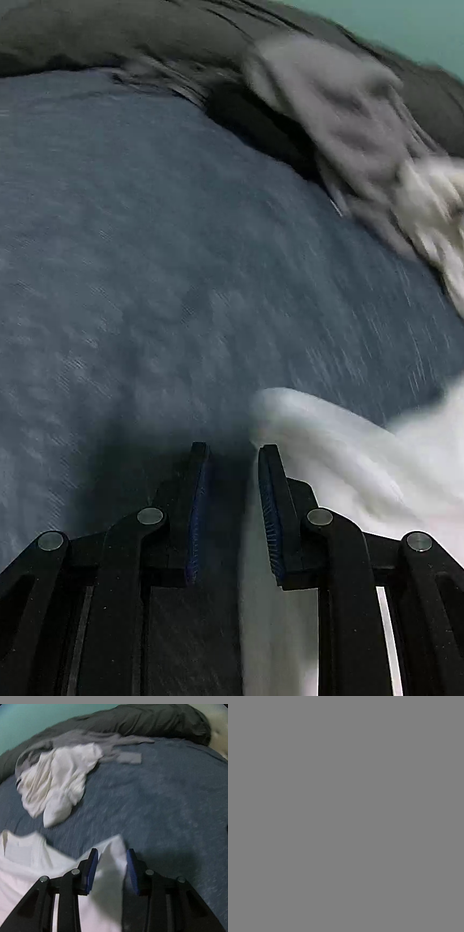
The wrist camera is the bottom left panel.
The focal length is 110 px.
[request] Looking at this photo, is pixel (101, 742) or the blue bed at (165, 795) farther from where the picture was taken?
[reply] pixel (101, 742)
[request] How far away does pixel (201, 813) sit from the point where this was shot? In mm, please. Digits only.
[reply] 162
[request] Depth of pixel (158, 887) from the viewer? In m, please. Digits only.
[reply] 0.058
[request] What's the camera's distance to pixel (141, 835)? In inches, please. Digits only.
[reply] 6.3
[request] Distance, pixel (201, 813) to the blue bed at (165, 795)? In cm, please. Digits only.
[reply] 8.4
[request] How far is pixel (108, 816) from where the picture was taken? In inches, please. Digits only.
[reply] 7.5
